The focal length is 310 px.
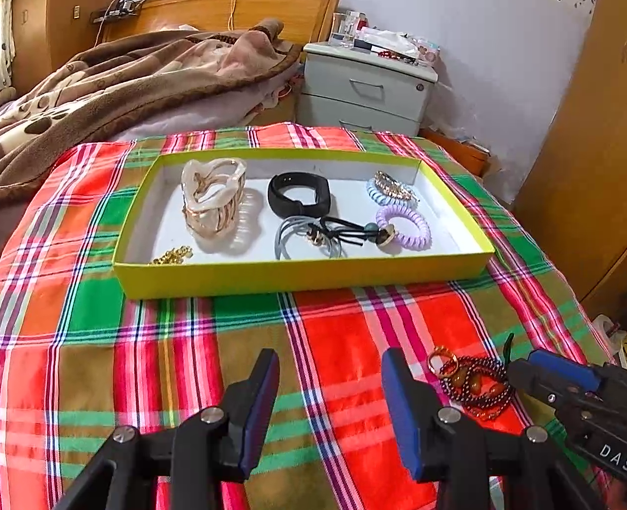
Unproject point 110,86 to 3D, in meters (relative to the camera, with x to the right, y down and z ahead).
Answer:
(-0.632, -0.534, 0.686)

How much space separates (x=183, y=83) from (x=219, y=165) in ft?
1.474

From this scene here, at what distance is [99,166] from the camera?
0.924ft

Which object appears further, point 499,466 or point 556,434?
point 556,434

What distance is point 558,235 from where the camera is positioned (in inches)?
33.13

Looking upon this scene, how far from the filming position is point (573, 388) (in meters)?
0.107

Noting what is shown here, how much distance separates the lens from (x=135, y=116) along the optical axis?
436 millimetres

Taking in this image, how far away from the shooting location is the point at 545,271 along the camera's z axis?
0.263 metres

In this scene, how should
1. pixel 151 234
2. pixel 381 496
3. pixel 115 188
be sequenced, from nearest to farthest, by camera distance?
1. pixel 381 496
2. pixel 151 234
3. pixel 115 188

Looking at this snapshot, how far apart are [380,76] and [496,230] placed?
2.253 ft

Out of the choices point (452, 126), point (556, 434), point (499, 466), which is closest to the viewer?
point (499, 466)

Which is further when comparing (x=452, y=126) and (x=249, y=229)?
(x=452, y=126)

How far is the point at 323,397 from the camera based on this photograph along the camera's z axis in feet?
0.504

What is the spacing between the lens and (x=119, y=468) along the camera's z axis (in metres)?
0.050

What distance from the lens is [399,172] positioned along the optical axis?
0.322 m

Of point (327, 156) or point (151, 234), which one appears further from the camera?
point (327, 156)

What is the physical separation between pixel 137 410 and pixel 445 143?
1209 mm

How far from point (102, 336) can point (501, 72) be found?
149.2 cm

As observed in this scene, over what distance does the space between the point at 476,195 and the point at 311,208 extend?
232 millimetres

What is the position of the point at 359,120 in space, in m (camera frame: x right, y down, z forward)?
(0.138, -0.420, 0.881)

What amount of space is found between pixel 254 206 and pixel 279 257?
69mm

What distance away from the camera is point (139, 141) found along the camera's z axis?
332 mm

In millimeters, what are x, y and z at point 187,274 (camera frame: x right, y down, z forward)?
(-75, 11, 170)
